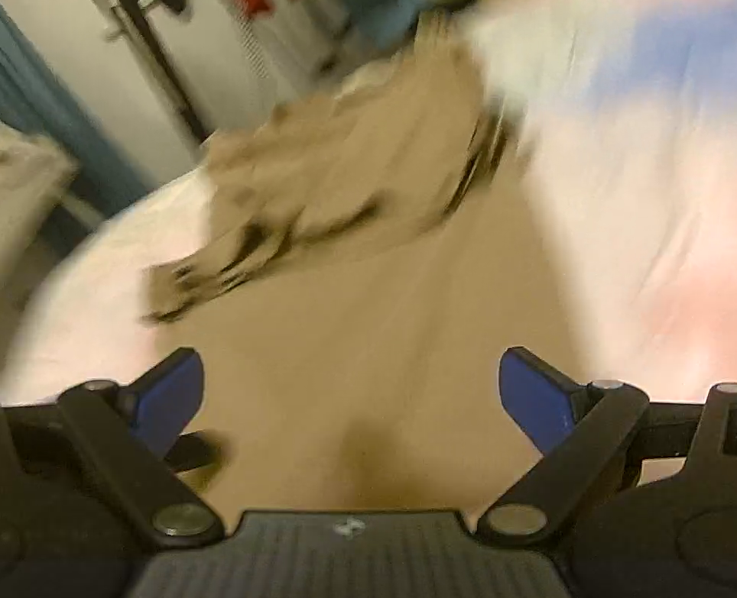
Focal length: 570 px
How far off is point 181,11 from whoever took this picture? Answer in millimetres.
approx. 1414 mm

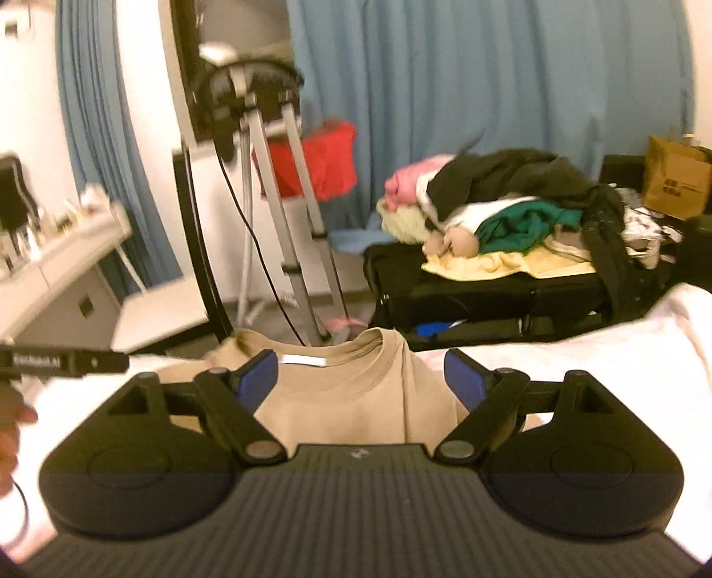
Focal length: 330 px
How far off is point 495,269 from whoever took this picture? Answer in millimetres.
approx. 753 mm

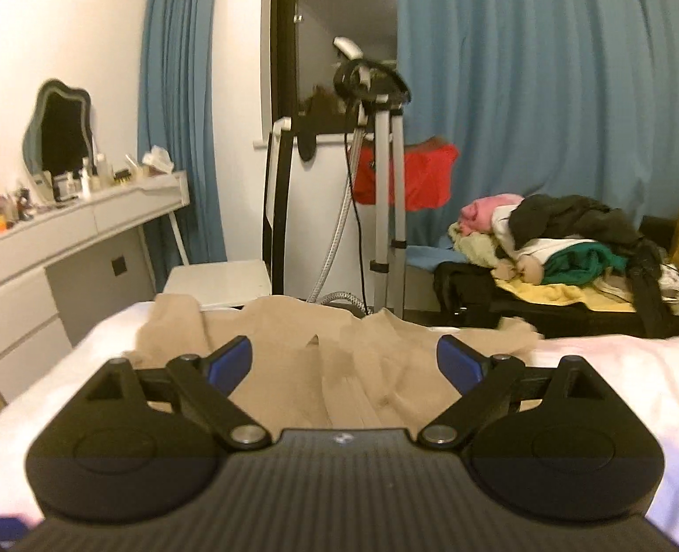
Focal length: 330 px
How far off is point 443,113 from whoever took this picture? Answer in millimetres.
approx. 1066 mm

